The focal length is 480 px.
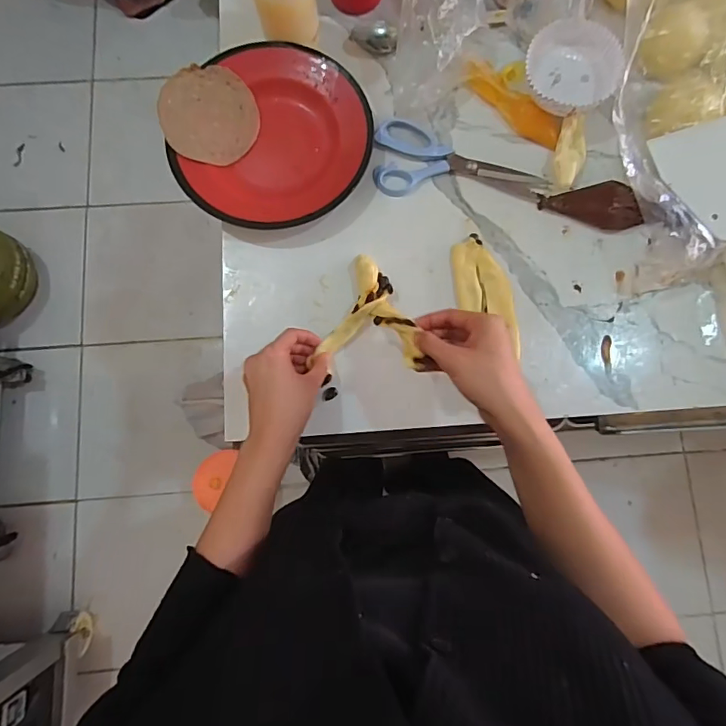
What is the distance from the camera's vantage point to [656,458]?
4.205 feet

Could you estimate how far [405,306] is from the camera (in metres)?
0.511

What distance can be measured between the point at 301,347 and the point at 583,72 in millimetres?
431

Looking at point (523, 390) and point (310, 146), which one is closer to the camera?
point (523, 390)

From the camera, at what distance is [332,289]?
515mm

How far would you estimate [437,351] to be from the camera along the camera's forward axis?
1.254 ft

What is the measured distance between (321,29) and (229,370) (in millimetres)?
407

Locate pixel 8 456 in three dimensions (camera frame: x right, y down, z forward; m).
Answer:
(-0.894, 0.232, 1.286)

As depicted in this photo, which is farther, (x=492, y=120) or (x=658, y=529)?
(x=658, y=529)

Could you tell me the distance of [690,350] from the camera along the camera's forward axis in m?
0.496

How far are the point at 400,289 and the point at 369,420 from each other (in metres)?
0.143

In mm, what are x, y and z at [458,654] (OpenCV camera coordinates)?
(46, 137, 236)

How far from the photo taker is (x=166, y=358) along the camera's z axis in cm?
140.2

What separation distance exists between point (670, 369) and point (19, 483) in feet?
4.767

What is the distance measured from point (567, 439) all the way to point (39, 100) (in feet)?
5.981

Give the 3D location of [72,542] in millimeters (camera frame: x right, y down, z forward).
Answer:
(-741, 456, 1308)

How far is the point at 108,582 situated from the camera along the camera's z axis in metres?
1.316

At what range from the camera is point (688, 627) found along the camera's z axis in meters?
1.267

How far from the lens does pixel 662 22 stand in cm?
49.6

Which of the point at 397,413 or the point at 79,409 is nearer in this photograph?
the point at 397,413

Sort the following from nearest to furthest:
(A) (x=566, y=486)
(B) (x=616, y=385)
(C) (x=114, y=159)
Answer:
(A) (x=566, y=486)
(B) (x=616, y=385)
(C) (x=114, y=159)

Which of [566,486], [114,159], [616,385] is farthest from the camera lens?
[114,159]

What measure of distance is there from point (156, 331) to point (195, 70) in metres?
0.983
